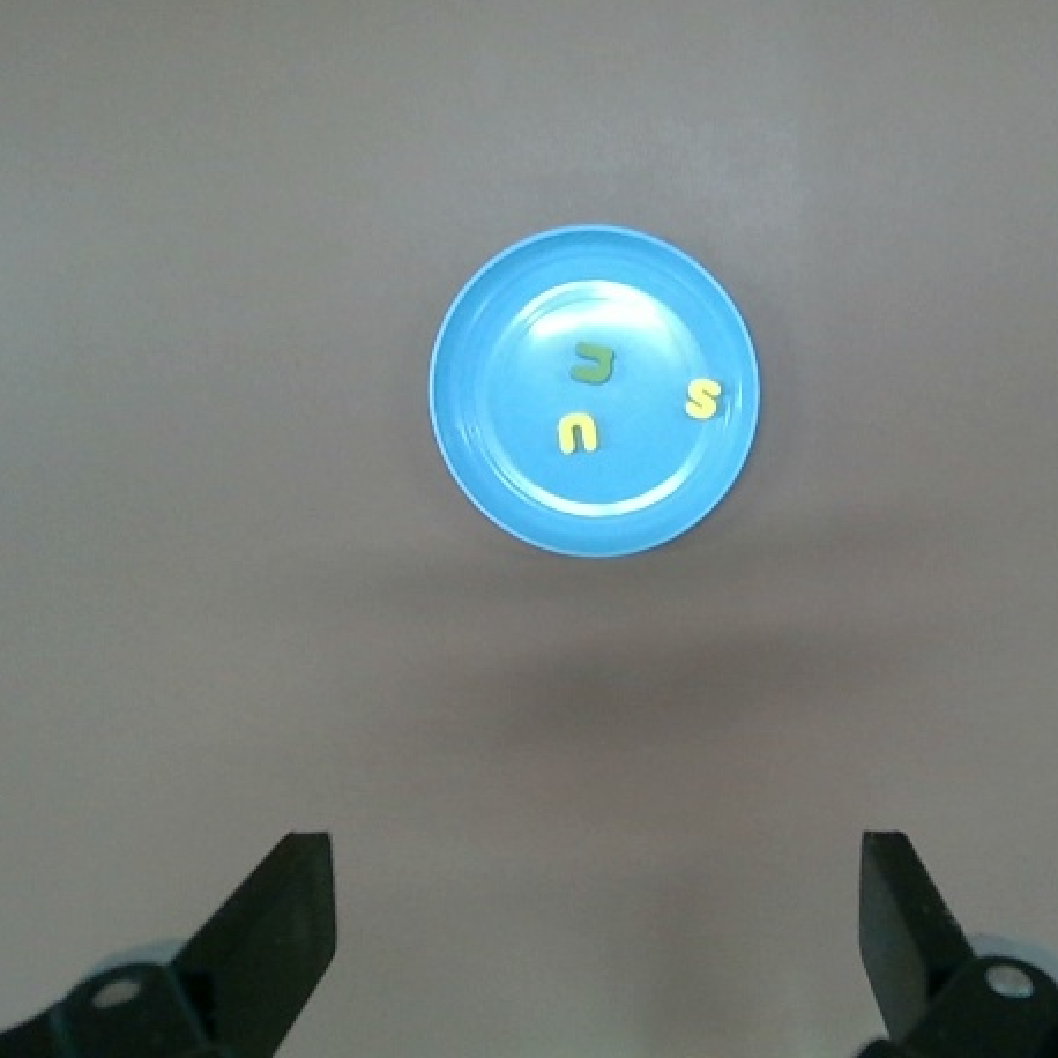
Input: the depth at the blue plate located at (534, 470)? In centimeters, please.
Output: Somewhere near 55.9 centimeters.
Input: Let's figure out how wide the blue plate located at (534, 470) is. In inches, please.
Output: It measures about 7.8 inches.
